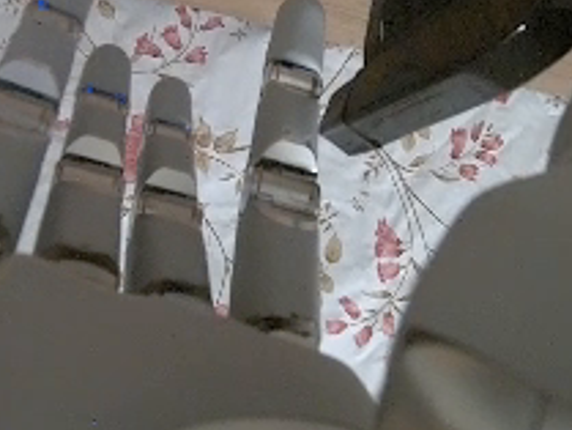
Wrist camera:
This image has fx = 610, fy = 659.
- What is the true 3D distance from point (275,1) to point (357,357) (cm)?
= 32.6
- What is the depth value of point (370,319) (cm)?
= 61.3
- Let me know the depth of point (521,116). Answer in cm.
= 64.8
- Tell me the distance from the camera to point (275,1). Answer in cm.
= 56.7
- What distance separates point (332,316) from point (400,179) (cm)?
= 14.6
